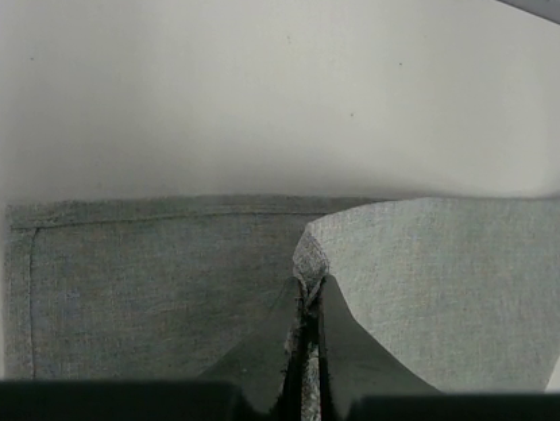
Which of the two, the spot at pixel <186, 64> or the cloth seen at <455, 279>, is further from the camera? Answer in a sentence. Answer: From the camera's viewpoint, the farther of the spot at pixel <186, 64> and the cloth seen at <455, 279> is the cloth seen at <455, 279>.
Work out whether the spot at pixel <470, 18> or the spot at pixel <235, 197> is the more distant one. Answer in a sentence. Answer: Of the spot at pixel <470, 18> and the spot at pixel <235, 197>, the more remote from the camera is the spot at pixel <470, 18>.
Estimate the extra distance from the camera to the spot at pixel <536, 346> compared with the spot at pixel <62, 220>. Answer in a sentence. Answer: Along the optical axis, the spot at pixel <536, 346> is offset behind the spot at pixel <62, 220> by 164 mm.
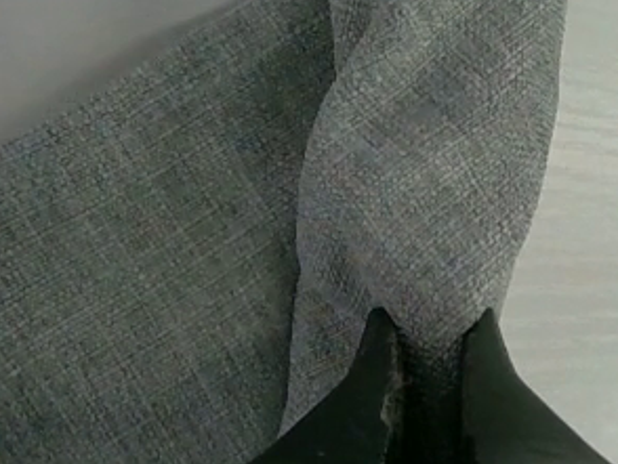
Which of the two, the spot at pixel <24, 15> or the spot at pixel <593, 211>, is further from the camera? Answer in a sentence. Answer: From the camera's viewpoint, the farther of the spot at pixel <24, 15> and the spot at pixel <593, 211> is the spot at pixel <593, 211>.
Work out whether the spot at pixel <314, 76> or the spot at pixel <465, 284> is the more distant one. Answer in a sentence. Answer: Of the spot at pixel <314, 76> and the spot at pixel <465, 284>, the more remote from the camera is the spot at pixel <314, 76>.
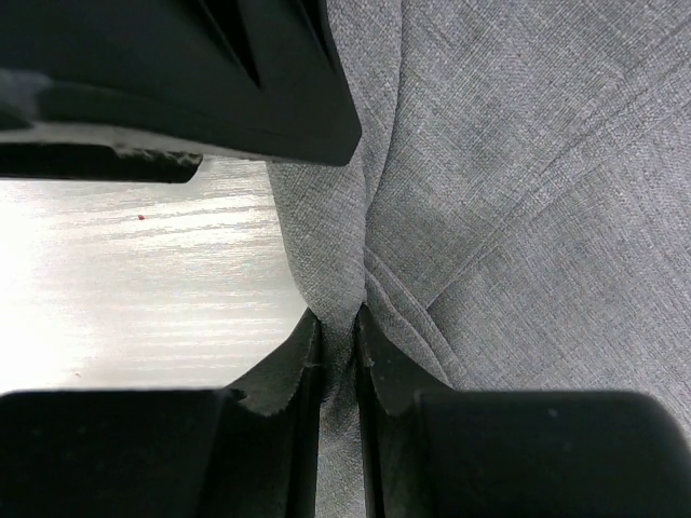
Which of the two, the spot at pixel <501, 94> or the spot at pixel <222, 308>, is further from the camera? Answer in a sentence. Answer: From the camera's viewpoint, the farther of the spot at pixel <501, 94> and the spot at pixel <222, 308> is the spot at pixel <222, 308>.
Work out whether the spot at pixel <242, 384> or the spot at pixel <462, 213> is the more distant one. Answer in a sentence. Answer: Of the spot at pixel <242, 384> and the spot at pixel <462, 213>, the more remote from the camera is the spot at pixel <462, 213>.
